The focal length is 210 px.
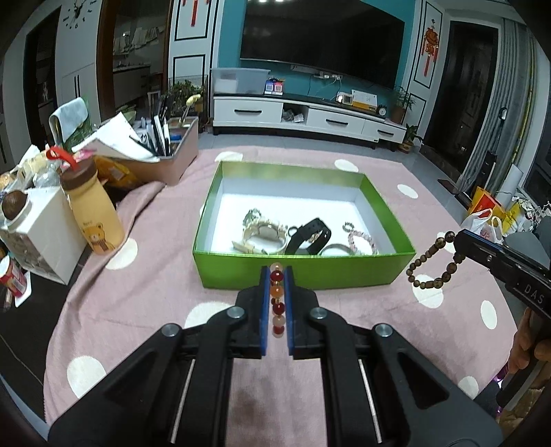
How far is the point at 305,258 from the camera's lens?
21.5cm

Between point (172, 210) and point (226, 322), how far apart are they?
0.325m

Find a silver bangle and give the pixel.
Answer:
[336,249]

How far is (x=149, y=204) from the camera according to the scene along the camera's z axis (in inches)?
13.88

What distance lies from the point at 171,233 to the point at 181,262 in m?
0.064

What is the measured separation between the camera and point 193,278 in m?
0.256

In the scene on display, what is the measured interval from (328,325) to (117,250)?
1.082 feet

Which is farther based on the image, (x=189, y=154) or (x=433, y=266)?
(x=189, y=154)

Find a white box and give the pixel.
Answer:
(45,234)

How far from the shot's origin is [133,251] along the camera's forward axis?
0.268 meters

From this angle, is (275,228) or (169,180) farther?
(169,180)

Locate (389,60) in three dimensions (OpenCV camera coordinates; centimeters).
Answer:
(123.7, -170.8, 156.5)

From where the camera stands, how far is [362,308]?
0.816 feet

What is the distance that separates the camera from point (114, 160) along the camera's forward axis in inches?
11.27

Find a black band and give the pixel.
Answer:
[306,235]

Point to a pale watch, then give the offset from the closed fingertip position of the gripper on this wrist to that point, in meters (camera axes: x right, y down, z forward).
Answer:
(263, 232), offset (-0.016, -0.013, 0.180)

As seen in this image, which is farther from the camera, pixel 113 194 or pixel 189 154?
pixel 189 154

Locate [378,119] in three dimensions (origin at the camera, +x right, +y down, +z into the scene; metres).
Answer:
(1.061, -1.012, 1.820)

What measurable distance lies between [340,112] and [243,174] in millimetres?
1787

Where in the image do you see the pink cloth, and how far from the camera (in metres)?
(155, 303), 0.218 metres

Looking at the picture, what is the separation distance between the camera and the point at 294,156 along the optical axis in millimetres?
550

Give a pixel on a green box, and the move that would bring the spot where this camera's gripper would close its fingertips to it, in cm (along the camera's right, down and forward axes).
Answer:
[303, 272], offset (3.2, 2.7, 10.2)

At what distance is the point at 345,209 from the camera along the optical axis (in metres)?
0.406
